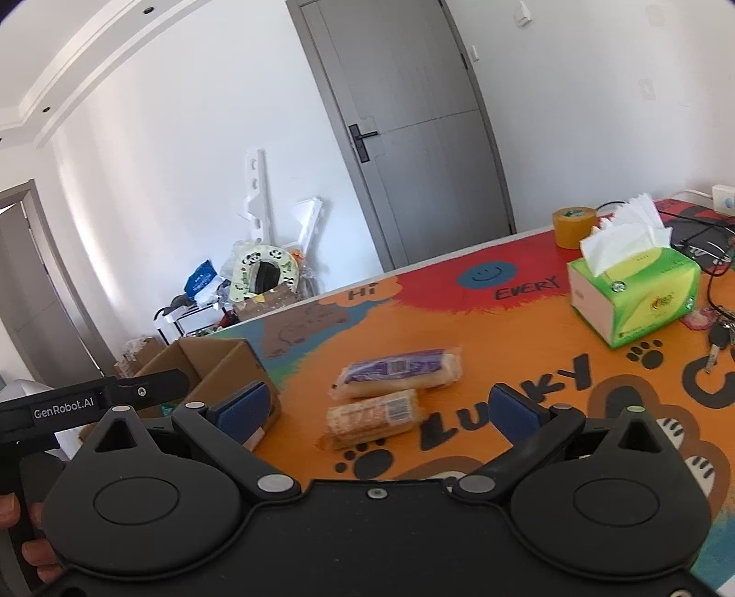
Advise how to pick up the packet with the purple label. Grip gently across its narrow width.
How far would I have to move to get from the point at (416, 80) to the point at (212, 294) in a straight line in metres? 1.74 m
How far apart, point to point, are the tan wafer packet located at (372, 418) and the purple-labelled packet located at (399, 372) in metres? 0.06 m
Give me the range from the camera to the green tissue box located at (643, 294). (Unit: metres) 0.24 m
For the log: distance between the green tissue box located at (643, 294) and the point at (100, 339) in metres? 3.20 m
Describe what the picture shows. A black gripper is held over a colourfully painted table with two food packets, a cardboard box, a green tissue box and a roll of tape, in a white-walled room with grey doors.
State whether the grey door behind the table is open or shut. Shut
